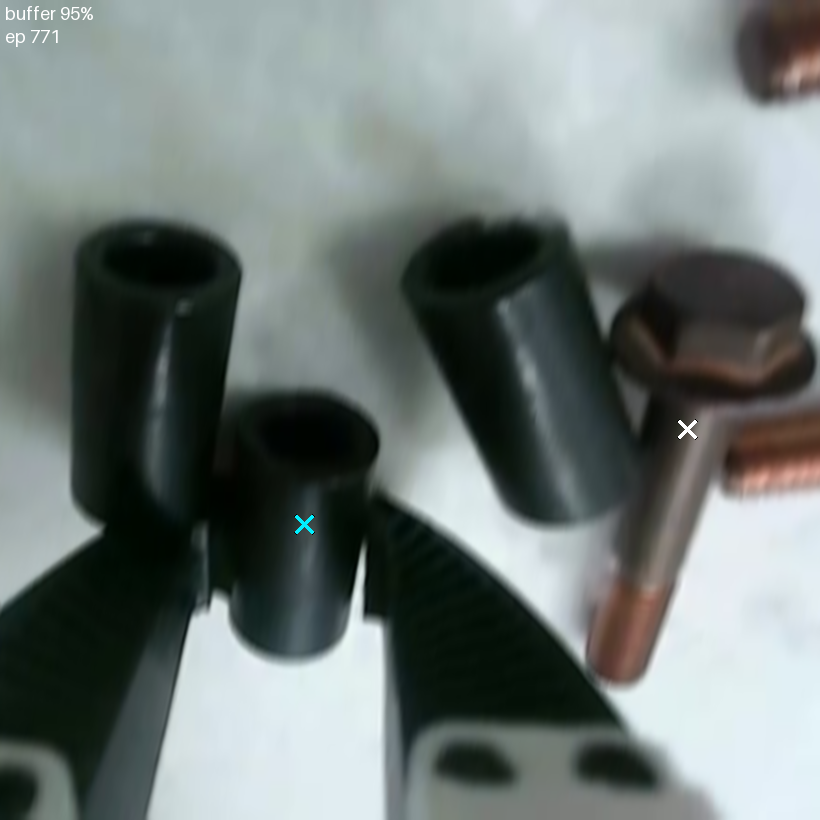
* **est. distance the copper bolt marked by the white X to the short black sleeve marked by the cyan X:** 4.7 centimeters
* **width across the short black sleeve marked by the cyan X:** 1.8 centimeters
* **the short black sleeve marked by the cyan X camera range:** 10.6 centimeters
